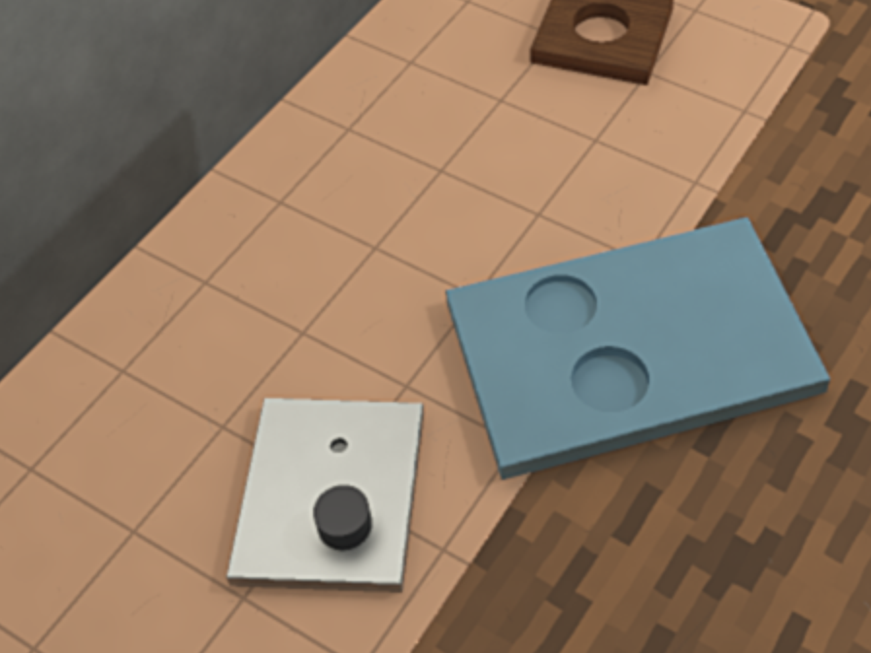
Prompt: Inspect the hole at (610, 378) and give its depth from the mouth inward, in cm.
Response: 0.7

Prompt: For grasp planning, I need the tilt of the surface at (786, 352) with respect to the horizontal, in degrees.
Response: 0

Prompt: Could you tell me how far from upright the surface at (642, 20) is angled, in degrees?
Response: 90

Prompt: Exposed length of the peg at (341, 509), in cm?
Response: 1.3

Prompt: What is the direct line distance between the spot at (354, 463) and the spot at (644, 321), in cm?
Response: 14.2

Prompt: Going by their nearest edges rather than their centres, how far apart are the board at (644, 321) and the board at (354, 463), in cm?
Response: 2.3

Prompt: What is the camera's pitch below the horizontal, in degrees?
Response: 55

